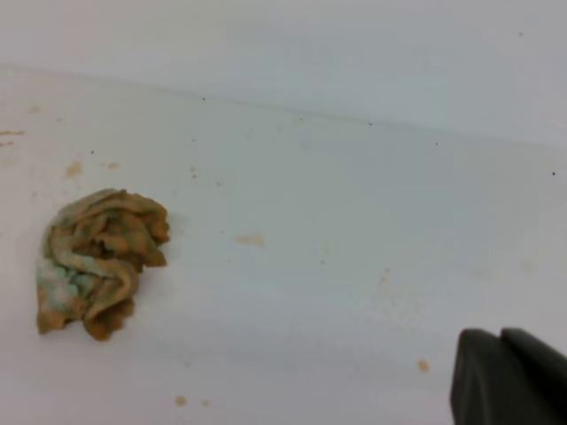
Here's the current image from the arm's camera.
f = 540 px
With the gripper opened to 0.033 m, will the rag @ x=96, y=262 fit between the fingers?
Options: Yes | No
No

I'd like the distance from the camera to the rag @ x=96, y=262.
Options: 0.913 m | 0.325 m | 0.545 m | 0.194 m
0.325 m

